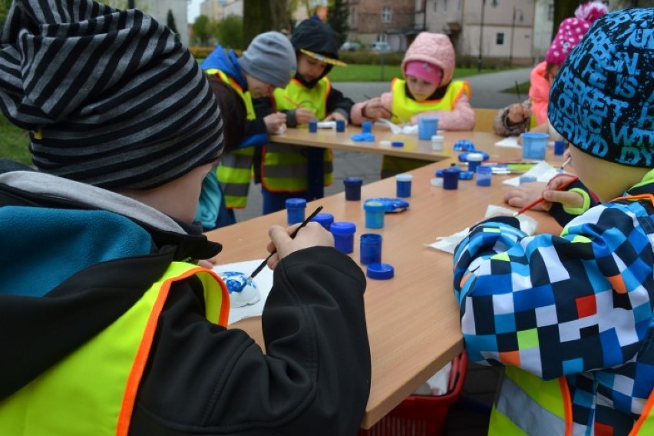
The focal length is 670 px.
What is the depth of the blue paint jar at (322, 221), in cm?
202.9
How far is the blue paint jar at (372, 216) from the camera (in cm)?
213.5
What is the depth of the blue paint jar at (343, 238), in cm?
188.9
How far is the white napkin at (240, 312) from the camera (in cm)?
167.7
